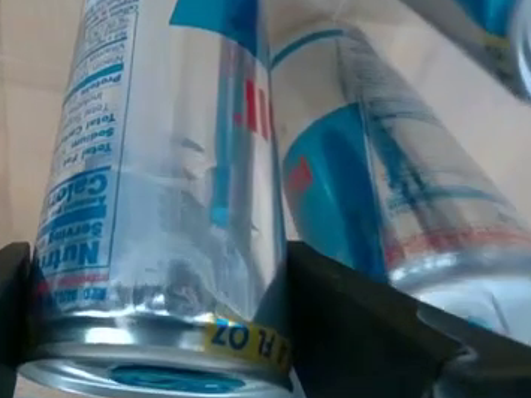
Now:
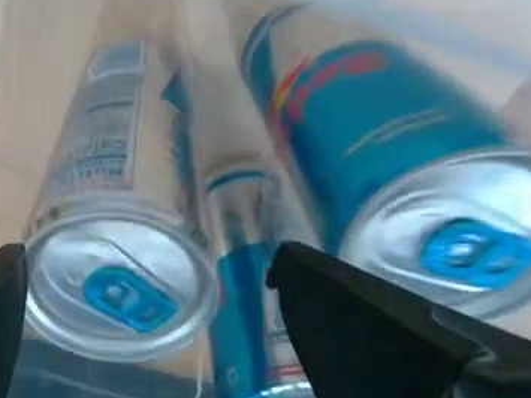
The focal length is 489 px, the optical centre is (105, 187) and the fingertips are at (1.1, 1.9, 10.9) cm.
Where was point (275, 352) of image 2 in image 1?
[393, 226]
